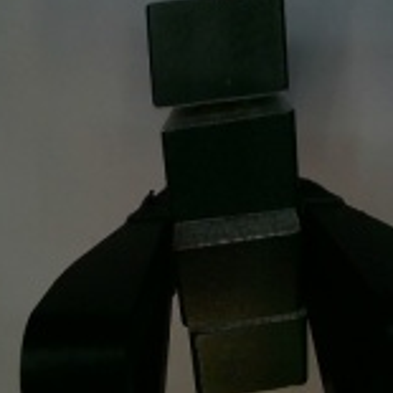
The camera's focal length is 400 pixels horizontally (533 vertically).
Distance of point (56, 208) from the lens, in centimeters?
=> I'd say 19.1cm.
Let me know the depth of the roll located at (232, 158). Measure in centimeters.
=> It's roughly 9.5cm from the lens.
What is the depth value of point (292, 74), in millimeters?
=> I'd estimate 163mm.
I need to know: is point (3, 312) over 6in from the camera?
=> yes
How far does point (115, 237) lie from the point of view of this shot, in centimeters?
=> It's about 10.5cm away.
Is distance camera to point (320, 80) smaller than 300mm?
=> yes
